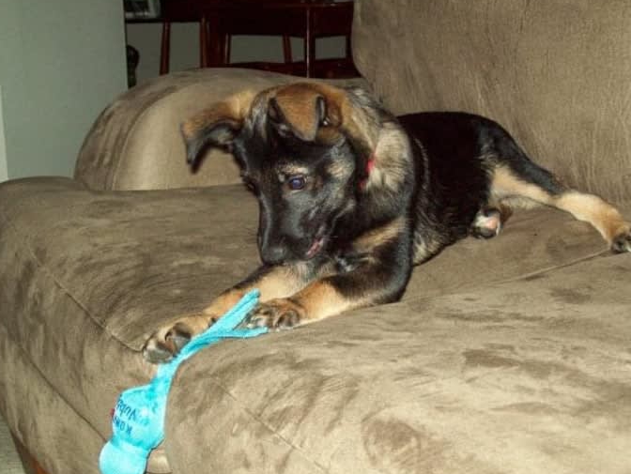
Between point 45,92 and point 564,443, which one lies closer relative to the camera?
point 564,443

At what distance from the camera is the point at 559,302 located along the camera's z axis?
1.68 m

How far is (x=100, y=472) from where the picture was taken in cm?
188

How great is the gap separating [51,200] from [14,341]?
0.37 m

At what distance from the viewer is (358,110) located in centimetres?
220

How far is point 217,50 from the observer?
232 inches

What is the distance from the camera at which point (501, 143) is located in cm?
259

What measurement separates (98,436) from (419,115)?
4.06 feet

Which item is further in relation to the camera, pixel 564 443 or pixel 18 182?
pixel 18 182

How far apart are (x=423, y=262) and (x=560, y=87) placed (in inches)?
21.8

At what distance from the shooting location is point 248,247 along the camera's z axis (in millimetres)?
2203

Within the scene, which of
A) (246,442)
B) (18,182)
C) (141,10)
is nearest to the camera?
(246,442)

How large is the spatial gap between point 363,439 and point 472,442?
5.4 inches

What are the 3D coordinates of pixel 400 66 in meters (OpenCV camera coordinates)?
(0.25, -0.51, 2.94)

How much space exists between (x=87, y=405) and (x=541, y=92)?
1.33 metres

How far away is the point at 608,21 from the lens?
2.23 m

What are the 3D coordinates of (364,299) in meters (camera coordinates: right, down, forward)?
(0.10, 0.13, 2.00)

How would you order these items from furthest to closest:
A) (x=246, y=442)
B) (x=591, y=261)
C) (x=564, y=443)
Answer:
(x=591, y=261) → (x=246, y=442) → (x=564, y=443)

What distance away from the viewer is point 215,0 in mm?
5718

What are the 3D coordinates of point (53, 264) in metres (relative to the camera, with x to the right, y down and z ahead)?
(-0.56, 0.06, 2.11)

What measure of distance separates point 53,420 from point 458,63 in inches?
55.8

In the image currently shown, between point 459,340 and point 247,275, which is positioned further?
point 247,275

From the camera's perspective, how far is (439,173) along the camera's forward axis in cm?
257
